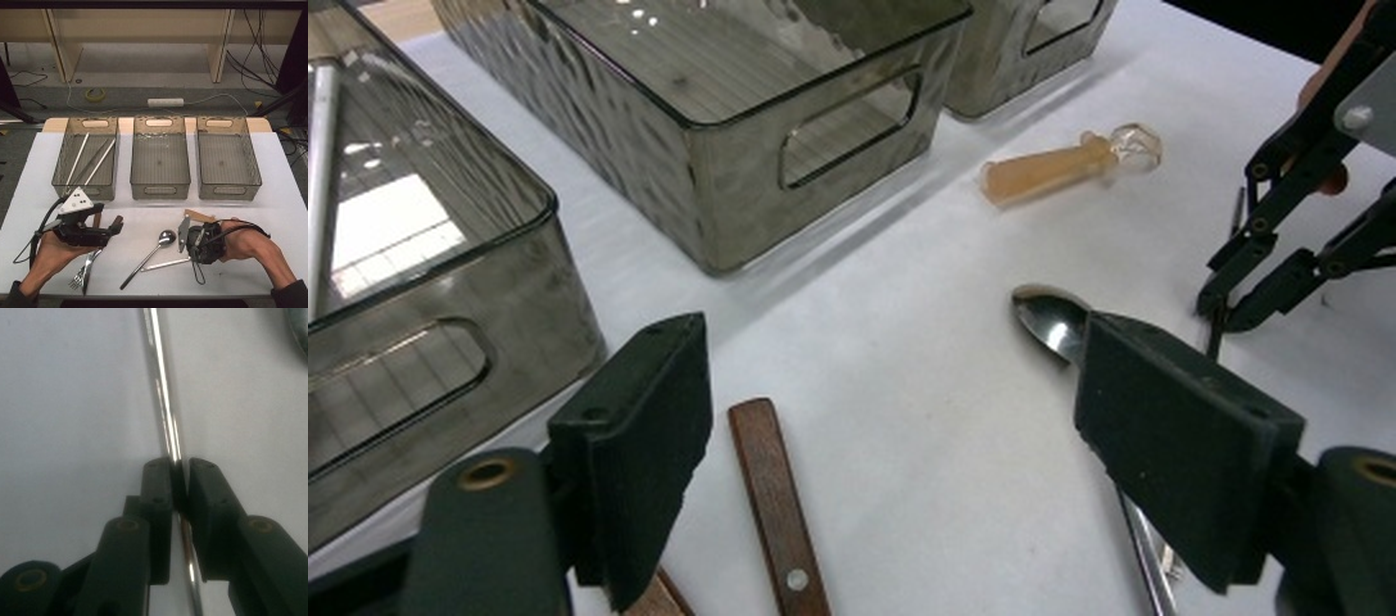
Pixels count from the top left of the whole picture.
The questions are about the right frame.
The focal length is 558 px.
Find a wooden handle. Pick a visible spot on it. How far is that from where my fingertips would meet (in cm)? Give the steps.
Where the fingertips would meet: at (902, 340), depth ≈ 11.2 cm
Wooden handle: at (776, 506), depth ≈ 17.2 cm
Forward = object depth − fingertip depth = 17.2 − 11.2 = 6.0 cm
Right of the fingertips ≈ -3.3 cm
Down from the fingertips ≈ 5.5 cm
Distance = √(forward² + right² + down²) = √(6.0² + (-3.3)² + 5.5²) = 8.8 cm
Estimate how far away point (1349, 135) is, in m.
0.194
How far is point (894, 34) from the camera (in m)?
0.281
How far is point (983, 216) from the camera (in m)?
0.278
